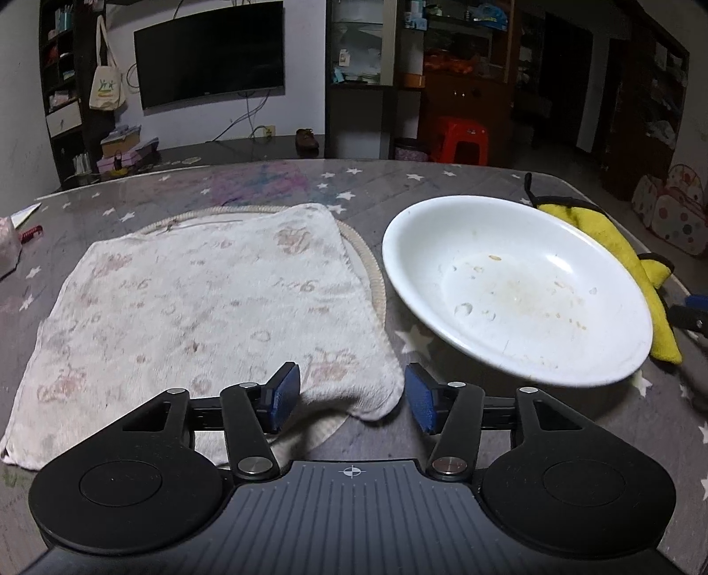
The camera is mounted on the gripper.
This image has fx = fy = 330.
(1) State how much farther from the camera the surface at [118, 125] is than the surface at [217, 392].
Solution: 1607 millimeters
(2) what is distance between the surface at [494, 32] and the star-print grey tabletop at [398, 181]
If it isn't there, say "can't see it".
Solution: 2494 millimeters
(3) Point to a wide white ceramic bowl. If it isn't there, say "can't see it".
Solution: [515, 288]
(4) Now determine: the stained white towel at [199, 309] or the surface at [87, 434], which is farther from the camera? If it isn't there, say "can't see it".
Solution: the stained white towel at [199, 309]
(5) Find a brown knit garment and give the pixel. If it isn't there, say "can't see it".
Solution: can't see it
